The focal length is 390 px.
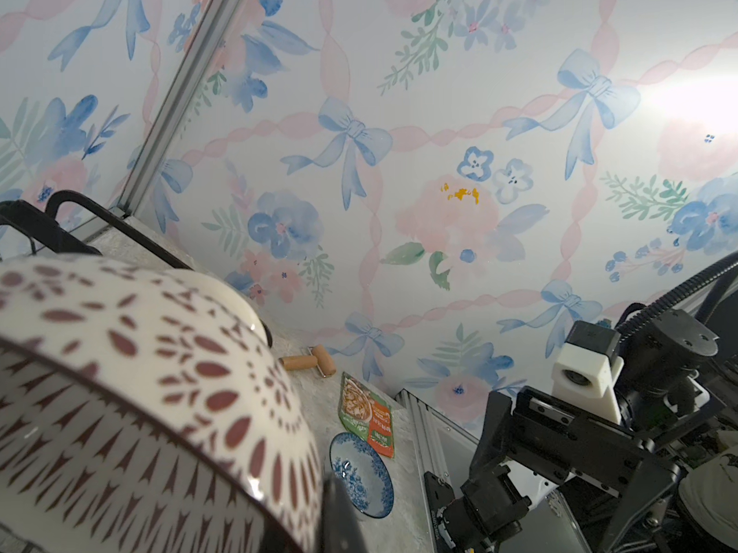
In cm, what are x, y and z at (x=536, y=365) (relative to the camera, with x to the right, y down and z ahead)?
(37.4, 19.2, 96.5)

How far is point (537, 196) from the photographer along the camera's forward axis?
2.576ft

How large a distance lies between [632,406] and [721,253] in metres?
0.648

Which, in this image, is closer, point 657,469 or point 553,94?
point 657,469

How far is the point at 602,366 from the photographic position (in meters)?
0.318

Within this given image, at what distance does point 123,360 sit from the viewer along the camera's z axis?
0.185 feet

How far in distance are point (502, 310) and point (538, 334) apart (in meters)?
0.108

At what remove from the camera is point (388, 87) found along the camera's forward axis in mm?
690

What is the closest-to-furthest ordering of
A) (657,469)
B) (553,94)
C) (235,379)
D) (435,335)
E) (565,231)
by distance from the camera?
(235,379), (657,469), (553,94), (565,231), (435,335)

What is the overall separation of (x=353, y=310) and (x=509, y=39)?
544mm

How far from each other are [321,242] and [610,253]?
575mm

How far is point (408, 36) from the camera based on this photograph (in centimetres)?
66.1

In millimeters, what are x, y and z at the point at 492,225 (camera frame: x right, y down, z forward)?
(233, -94, 803)

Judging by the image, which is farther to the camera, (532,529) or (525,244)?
(532,529)

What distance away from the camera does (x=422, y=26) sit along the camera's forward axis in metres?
0.658

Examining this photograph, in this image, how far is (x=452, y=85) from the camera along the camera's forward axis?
0.696 metres

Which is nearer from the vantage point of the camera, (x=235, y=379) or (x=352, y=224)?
(x=235, y=379)

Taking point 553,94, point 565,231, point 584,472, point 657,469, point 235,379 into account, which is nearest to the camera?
point 235,379

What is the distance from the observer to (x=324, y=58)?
664 millimetres

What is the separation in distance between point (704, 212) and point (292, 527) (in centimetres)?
100.0

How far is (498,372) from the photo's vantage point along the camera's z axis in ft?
3.179

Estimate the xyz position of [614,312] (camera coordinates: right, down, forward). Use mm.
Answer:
(512, 72, 918)

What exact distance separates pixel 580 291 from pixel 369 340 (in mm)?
452
